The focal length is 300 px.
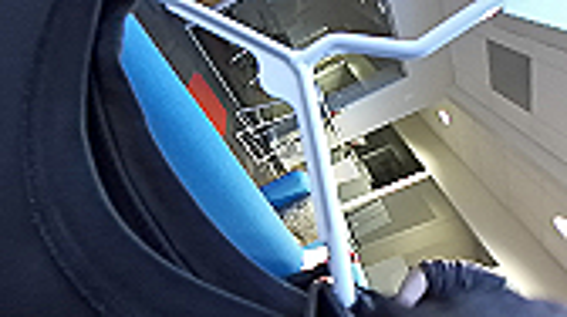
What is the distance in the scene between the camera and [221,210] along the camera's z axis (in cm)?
82.6

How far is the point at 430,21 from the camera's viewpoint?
3.681m

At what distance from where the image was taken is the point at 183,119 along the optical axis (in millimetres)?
729

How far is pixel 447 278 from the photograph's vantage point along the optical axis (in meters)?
1.034

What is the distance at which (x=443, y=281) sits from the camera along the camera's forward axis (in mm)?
1030

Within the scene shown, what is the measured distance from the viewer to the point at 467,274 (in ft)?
3.379

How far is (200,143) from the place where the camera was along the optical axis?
76.8cm

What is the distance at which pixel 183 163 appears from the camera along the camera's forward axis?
75.2 centimetres

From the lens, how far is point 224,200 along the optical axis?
0.828 metres

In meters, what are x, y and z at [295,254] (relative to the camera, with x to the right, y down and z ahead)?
(0.053, 0.297, 1.023)
